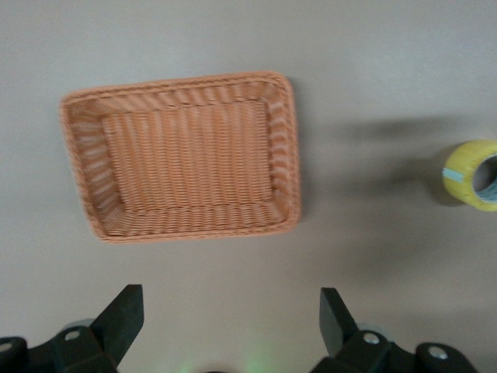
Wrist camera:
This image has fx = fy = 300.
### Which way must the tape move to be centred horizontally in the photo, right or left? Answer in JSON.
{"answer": "left"}

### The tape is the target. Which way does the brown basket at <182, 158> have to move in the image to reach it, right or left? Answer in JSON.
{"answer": "right"}

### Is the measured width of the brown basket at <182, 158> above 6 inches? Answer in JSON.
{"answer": true}

